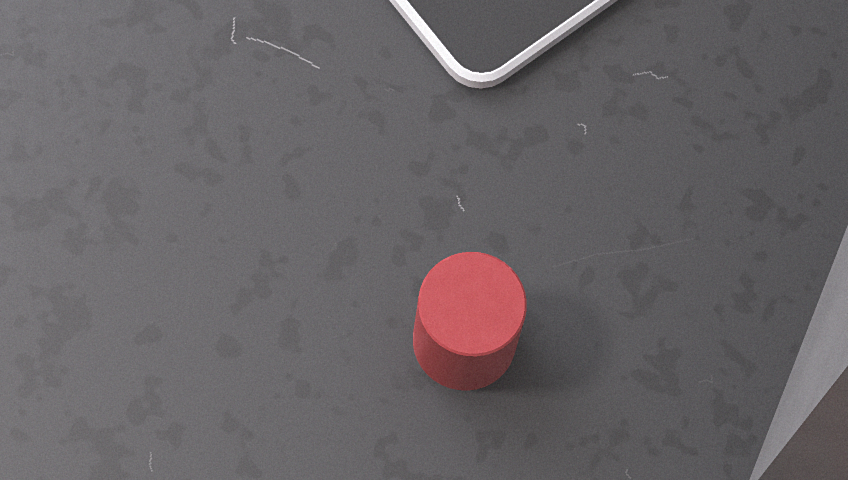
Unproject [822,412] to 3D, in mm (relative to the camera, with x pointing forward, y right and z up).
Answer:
(580, 90, -39)

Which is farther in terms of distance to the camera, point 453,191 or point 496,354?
point 453,191

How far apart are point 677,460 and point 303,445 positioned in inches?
3.90

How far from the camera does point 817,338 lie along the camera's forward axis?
64.8cm

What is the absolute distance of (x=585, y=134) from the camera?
27.81 inches

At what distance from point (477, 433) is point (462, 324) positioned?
4.2cm

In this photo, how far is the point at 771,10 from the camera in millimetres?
720

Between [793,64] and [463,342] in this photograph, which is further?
[793,64]

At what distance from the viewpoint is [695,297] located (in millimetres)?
694

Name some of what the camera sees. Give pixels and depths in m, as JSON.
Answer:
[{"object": "cylinder", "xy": [468, 320], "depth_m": 0.651}]

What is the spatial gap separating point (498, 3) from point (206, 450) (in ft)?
0.48

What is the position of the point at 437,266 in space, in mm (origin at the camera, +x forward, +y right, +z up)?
(655, 3, -7)

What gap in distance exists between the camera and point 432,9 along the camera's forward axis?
0.71 metres

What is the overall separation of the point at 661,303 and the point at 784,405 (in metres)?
0.05

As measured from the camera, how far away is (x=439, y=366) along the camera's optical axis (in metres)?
0.67

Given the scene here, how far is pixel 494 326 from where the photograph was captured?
2.136 feet

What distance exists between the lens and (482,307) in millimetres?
652

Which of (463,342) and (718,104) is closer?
(463,342)
